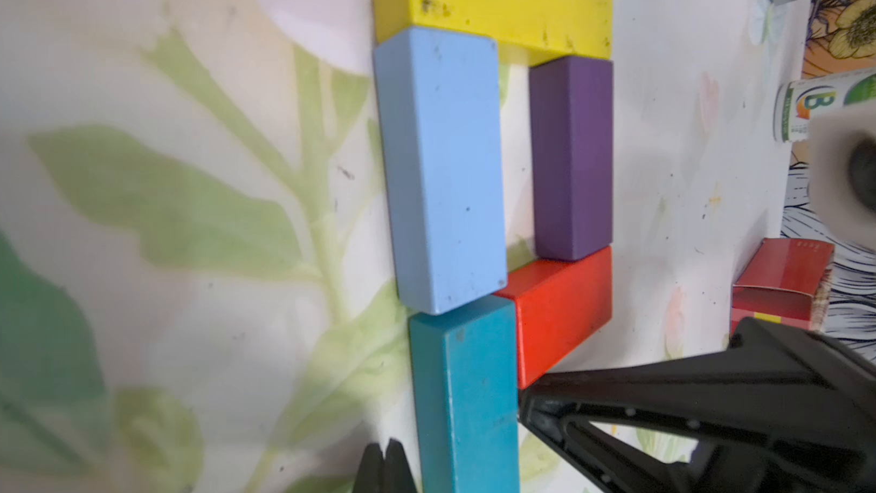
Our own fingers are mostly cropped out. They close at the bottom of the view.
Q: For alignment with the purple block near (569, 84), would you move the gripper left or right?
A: Right
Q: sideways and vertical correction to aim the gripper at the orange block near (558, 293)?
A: Right: 5.7cm, then up: 2.4cm
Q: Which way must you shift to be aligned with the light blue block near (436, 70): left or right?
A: Right
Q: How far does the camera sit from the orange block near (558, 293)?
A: 12.2cm
